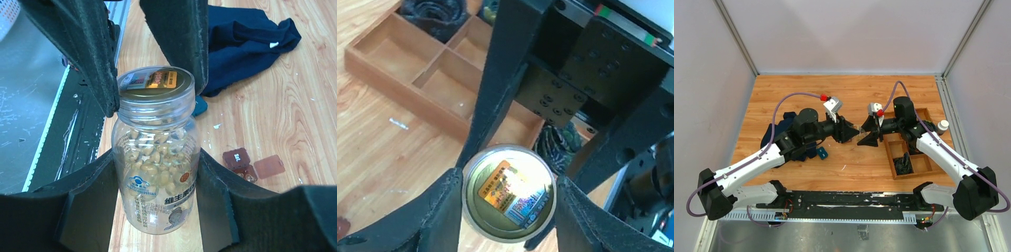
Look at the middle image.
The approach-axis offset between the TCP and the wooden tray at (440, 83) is 28.9 centimetres.
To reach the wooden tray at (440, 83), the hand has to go left.
